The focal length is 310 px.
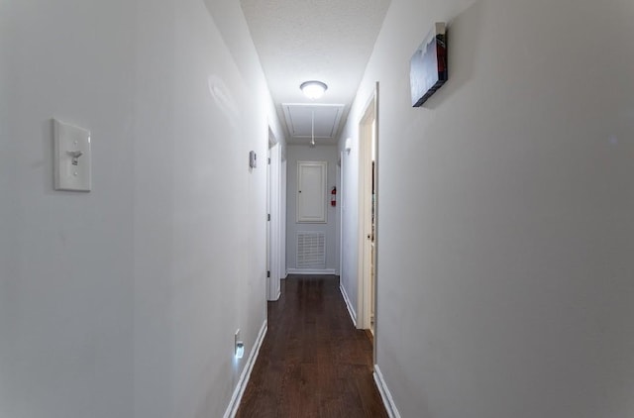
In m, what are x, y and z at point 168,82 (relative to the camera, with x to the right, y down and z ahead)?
(-0.47, -0.40, 0.99)

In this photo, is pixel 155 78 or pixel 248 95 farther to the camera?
pixel 248 95

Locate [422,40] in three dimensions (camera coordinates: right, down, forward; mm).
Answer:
(460, -737, 1355)

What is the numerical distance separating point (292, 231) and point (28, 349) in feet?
16.8

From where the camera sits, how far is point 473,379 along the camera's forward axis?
939 millimetres

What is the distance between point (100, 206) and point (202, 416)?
3.59ft

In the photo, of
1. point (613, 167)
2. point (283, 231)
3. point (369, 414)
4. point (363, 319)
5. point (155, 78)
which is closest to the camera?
point (613, 167)

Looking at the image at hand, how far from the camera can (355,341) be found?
283 centimetres

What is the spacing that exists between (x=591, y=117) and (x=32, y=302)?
101 cm

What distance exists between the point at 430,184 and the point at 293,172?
445cm

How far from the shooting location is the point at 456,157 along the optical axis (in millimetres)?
1060

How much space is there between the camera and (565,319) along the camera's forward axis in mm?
610

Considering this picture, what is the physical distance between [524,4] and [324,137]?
175 inches

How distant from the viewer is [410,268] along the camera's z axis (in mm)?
1536

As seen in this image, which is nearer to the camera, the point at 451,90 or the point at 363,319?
the point at 451,90

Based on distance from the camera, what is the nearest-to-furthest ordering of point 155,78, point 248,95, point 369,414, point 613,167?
point 613,167 < point 155,78 < point 369,414 < point 248,95

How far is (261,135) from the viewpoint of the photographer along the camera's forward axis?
279 centimetres

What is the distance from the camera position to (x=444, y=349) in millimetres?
1138

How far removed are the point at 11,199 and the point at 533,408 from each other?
108cm

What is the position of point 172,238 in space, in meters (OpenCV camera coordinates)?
(-0.48, 0.10, 1.04)

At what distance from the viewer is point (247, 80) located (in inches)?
84.7

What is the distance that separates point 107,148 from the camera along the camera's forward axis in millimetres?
703

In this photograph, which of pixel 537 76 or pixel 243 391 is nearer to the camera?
pixel 537 76
